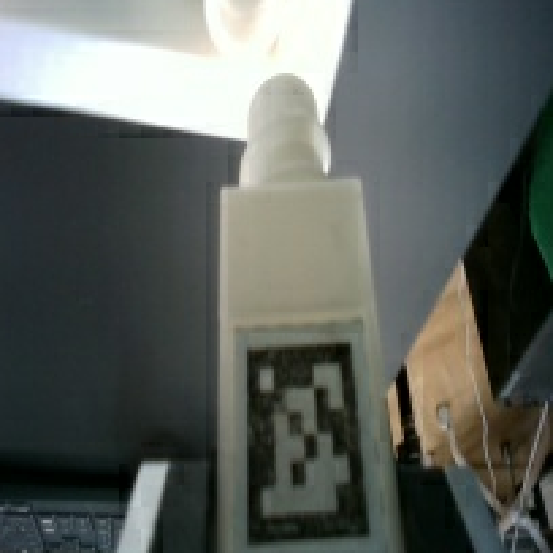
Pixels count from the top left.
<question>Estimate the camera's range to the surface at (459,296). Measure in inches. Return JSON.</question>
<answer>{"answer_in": 61.4}</answer>
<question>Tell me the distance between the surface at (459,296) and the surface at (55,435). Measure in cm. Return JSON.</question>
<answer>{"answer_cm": 143.6}</answer>
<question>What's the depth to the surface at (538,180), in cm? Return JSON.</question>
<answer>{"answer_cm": 53.0}</answer>
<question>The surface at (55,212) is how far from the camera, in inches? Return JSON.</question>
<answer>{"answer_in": 11.0}</answer>
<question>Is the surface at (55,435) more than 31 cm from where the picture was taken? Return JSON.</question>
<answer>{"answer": true}</answer>
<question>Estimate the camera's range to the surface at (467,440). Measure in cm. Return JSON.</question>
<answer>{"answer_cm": 217.6}</answer>
